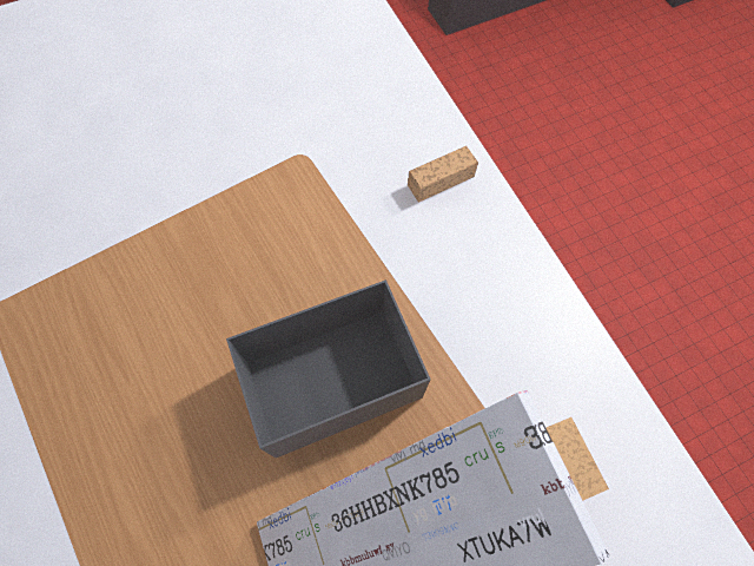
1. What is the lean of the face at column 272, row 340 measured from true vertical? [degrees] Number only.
0
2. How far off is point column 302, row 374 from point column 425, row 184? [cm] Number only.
21.6
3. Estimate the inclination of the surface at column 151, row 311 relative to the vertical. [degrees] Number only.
90
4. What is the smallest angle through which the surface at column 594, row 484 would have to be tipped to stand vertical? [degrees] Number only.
90
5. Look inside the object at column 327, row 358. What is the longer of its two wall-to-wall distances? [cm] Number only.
13.0
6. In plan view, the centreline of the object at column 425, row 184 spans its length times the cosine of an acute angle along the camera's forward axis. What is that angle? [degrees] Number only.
61
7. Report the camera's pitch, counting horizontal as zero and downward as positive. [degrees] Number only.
67
